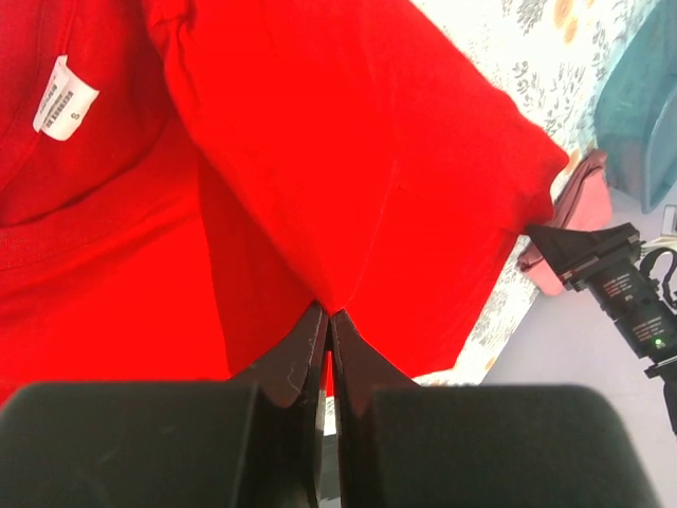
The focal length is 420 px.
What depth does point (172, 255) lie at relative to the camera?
0.24m

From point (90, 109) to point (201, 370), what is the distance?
0.630ft

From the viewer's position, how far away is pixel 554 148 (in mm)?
515

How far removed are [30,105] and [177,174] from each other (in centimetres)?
7.0

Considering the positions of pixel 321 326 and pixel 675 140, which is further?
pixel 675 140

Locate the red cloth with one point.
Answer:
(349, 180)

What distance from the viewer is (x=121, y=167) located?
0.20m

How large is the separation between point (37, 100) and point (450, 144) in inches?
12.00

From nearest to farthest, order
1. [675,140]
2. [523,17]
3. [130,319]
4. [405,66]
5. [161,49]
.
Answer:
[161,49] → [130,319] → [405,66] → [523,17] → [675,140]

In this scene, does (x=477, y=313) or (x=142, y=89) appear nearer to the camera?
(x=142, y=89)

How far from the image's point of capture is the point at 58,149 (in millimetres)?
181

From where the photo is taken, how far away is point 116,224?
0.21m

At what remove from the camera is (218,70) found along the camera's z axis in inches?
7.35

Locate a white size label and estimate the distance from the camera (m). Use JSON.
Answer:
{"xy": [66, 97], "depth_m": 0.157}

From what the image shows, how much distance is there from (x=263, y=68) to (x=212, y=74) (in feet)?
0.10

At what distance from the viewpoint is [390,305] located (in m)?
0.45

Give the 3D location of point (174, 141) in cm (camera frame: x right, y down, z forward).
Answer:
(-8.1, -6.0, 21.3)

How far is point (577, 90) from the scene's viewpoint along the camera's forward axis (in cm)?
50.6

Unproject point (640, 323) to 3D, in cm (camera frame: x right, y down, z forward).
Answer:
(35.2, 7.4, 46.5)
